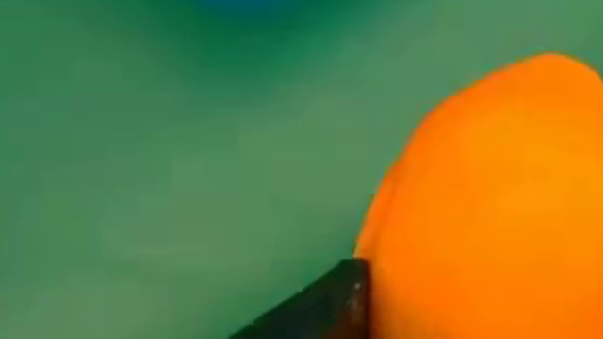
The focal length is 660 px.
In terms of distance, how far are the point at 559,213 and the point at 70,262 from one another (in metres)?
0.166

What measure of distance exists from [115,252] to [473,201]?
149 millimetres

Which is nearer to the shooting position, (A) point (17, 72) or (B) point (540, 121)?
(B) point (540, 121)

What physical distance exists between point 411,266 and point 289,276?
12.8 centimetres

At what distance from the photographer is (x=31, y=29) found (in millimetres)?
231

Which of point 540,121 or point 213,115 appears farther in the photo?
point 213,115

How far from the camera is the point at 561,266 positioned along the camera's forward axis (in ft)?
0.277

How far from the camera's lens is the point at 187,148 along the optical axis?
0.739 feet

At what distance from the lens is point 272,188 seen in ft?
0.737

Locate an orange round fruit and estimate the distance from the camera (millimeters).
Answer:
(520, 288), 85 millimeters

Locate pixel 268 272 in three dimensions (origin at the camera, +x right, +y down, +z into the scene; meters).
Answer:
(-0.009, 0.033, 0.218)

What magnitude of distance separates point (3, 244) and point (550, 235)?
0.579ft

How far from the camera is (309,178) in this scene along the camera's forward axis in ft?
0.742

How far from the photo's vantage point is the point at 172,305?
0.702 ft

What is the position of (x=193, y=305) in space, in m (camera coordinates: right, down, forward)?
(-0.032, 0.042, 0.214)

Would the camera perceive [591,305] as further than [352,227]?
No

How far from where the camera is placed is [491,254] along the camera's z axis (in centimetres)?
8.8

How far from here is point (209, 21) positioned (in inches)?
9.31
